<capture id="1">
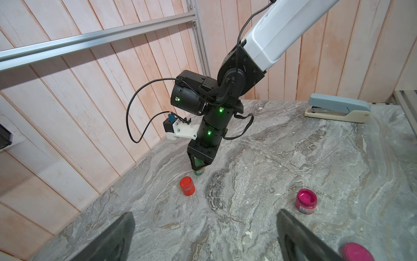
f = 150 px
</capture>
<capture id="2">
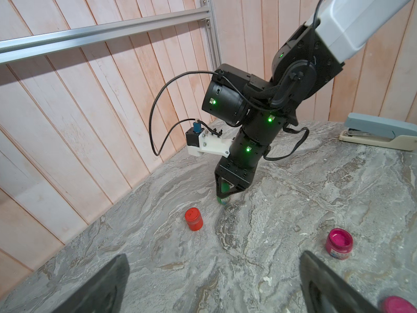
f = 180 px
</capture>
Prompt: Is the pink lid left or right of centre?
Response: right

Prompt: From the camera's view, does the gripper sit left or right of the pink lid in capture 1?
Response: left

